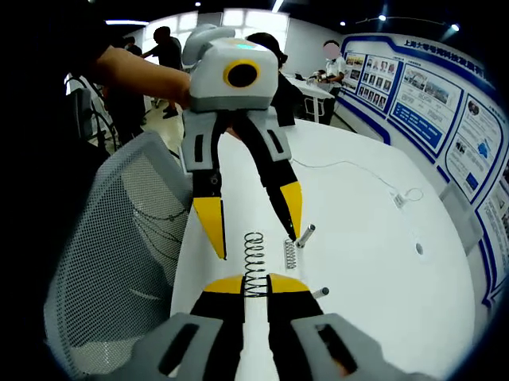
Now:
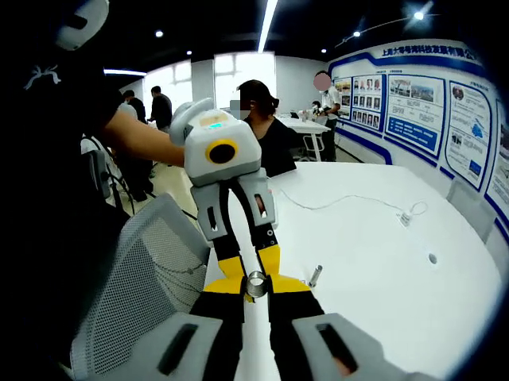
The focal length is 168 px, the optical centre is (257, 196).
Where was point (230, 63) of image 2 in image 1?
[240, 18]
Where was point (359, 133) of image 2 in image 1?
[362, 108]
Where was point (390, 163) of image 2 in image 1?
[388, 144]
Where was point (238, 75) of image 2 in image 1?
[246, 30]
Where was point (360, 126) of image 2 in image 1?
[365, 102]
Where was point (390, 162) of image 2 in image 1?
[389, 143]
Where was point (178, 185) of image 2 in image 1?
[169, 133]
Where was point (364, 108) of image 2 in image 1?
[373, 86]
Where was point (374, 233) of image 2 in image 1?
[368, 205]
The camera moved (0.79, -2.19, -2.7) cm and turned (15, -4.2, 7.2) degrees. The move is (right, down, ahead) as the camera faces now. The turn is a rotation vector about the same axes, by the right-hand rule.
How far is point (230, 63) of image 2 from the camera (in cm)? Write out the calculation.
Match in image 1: (240, 18)
Lens distortion: too large to triangulate
Depth: about 340.8 cm
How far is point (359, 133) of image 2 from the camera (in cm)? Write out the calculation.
Match in image 1: (362, 108)
Lens distortion: too large to triangulate
Depth: about 283.0 cm
